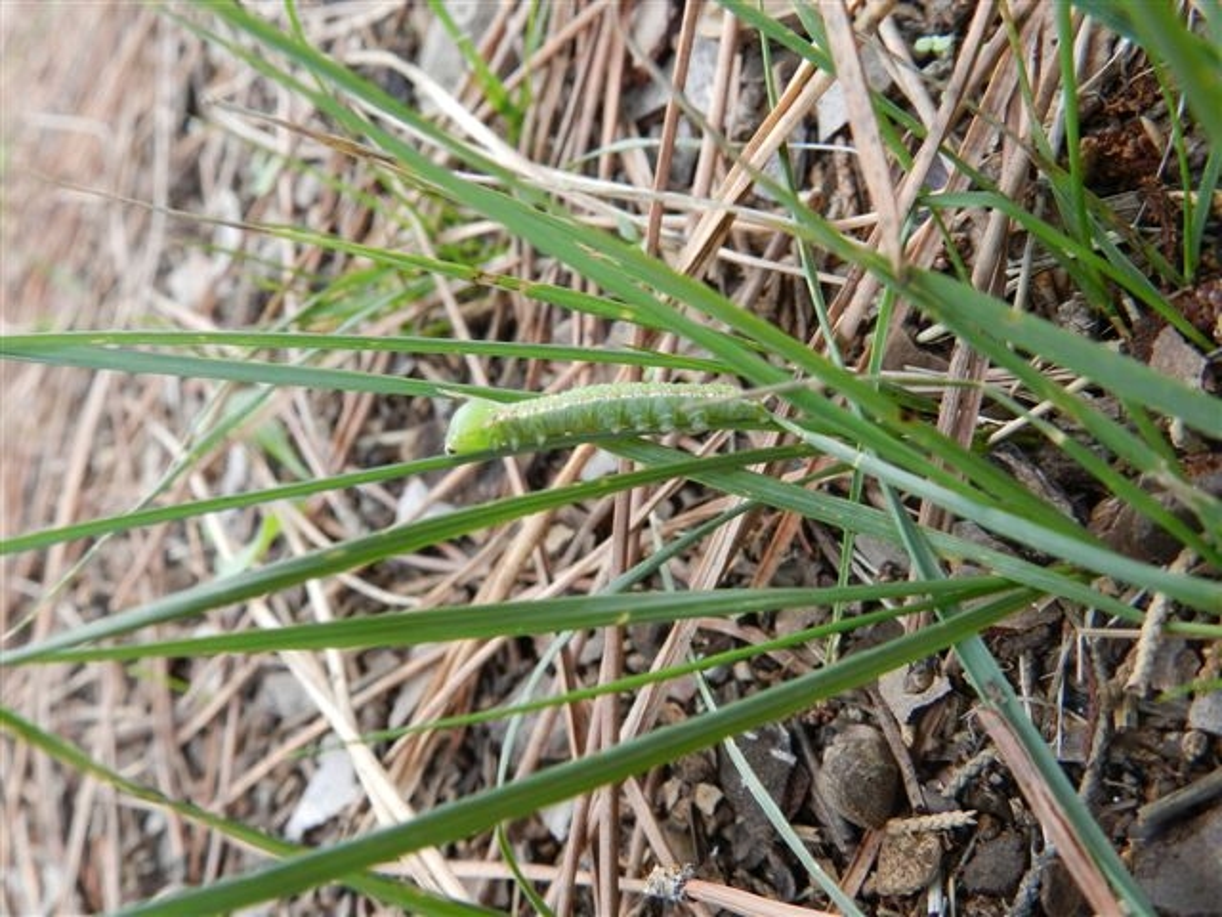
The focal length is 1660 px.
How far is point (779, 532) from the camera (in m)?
0.188
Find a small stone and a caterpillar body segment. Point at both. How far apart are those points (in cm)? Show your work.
Small stone: at (860, 776), depth ≈ 17.5 cm
Caterpillar body segment: at (602, 413), depth ≈ 16.5 cm
Difference in the image plane ≈ 4.7 cm
Depth difference = 17.5 - 16.5 = 1.0 cm
Distance = sqrt(difference in the image plane^2 + depth difference^2) = sqrt(4.7^2 + 1.0^2) = 4.8 cm
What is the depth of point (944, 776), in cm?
17.2
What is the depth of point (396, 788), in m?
0.221
